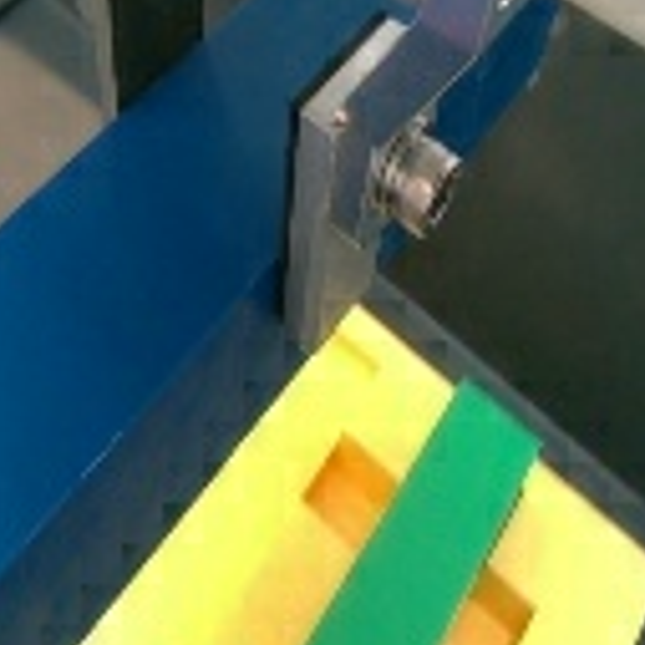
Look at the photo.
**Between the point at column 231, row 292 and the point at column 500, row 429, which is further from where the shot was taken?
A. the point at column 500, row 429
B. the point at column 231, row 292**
A. the point at column 500, row 429

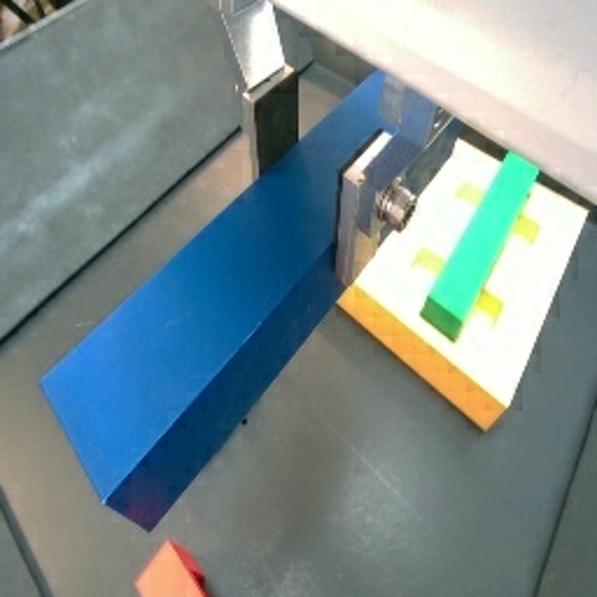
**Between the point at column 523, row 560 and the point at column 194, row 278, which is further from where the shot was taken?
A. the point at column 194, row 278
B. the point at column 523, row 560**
B. the point at column 523, row 560

